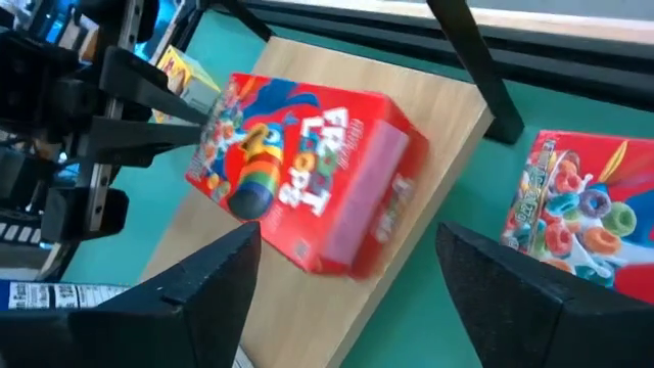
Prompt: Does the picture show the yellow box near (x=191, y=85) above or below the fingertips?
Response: above

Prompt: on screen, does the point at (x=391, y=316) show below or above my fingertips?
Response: below

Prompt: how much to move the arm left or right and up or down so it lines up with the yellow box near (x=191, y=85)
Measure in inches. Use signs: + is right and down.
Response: [-6.4, -1.0]

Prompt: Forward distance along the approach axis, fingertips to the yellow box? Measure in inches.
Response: 11.5

